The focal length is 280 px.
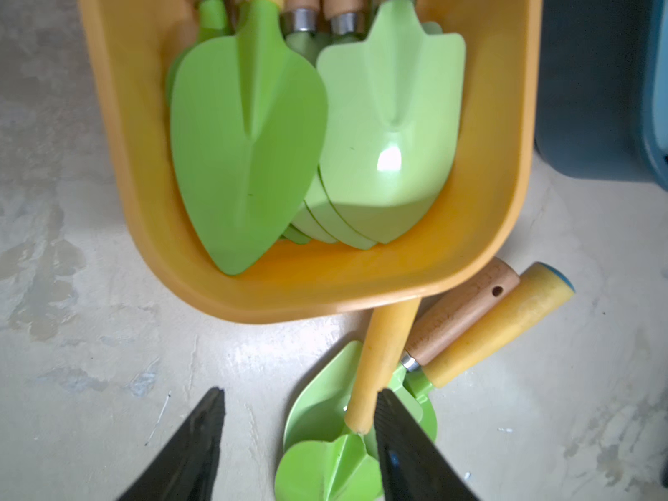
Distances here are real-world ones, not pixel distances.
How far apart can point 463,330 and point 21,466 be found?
28.7cm

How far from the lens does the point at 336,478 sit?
190mm

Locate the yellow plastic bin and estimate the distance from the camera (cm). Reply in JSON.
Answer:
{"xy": [123, 130], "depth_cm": 8.5}

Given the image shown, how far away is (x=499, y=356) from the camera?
0.23 metres

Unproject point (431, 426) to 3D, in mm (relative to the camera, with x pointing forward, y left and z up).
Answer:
(216, -71, -121)

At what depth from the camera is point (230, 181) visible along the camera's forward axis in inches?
5.08

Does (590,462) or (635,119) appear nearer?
(635,119)

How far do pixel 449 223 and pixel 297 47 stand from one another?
113 mm

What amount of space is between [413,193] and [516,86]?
58 mm

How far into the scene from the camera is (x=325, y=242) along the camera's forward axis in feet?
0.53

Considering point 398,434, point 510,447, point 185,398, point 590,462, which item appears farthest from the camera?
point 590,462

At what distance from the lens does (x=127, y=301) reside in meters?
0.16

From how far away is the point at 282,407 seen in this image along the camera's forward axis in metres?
0.19

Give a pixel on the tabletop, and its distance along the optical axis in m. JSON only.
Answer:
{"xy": [24, 260], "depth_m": 0.140}

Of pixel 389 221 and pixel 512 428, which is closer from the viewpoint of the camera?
pixel 389 221

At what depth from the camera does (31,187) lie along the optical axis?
0.14m

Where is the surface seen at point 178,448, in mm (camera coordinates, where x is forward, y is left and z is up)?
(66, 38, -45)

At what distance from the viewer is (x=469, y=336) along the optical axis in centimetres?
18.6

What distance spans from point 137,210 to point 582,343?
322 millimetres
